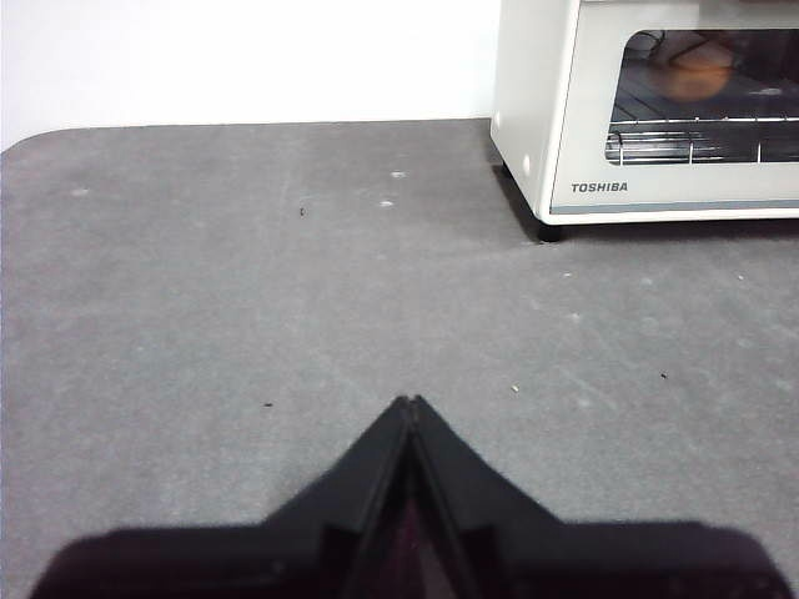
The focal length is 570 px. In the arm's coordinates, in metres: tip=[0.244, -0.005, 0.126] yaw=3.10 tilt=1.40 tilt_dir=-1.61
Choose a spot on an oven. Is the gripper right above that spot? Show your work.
Oven: pixel (597, 117)
Going straight down, the gripper lands: below the image
Error right in the image ≈ 0.126 m
Error up in the image ≈ 0.300 m
Image right, in the arm's axes = (cos(yaw), sin(yaw)) = (cos(3.10), sin(3.10)) = (-0.999, 0.042)
Image up, in the arm's axes = (-sin(yaw), cos(yaw)) = (-0.042, -0.999)
Move = error right × image right + error up × image up = 0.126 × (-0.999, 0.042) + 0.300 × (-0.042, -0.999) = (-0.138, -0.294) m
New position = tip + move = (0.244, -0.005) + (-0.138, -0.294) = (0.106, -0.299) m
Length of the move = √((-0.138)² + (-0.294)²) = 0.325 m
Lined up (within 0.02 m)? 0.325 ≥ 0.02, so no
